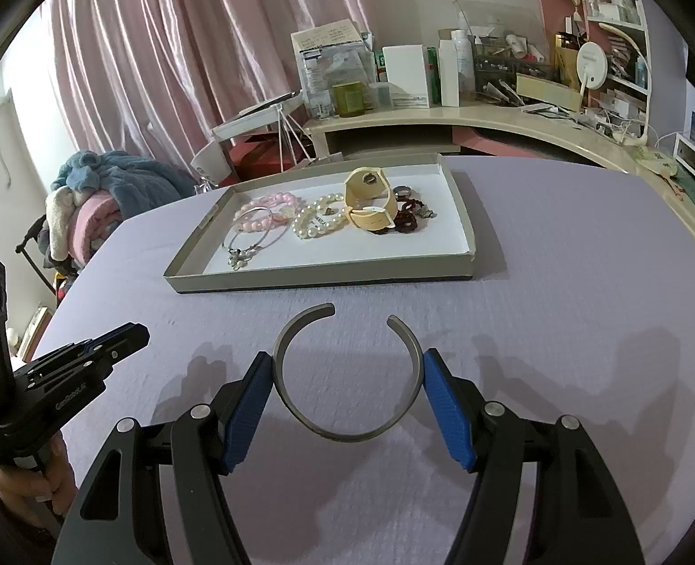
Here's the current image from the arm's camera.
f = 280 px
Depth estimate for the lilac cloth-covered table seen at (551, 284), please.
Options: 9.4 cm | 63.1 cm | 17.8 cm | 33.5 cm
17.8 cm
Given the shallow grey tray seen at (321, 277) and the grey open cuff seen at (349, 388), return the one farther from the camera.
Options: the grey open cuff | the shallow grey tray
the shallow grey tray
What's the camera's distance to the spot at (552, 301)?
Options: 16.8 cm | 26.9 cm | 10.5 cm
16.8 cm
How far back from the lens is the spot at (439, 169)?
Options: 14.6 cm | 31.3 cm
31.3 cm
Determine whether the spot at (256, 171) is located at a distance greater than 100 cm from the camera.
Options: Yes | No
No
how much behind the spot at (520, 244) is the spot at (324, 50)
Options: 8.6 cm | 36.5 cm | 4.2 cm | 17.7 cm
36.5 cm
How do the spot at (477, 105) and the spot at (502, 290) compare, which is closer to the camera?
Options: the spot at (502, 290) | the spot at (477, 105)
the spot at (502, 290)
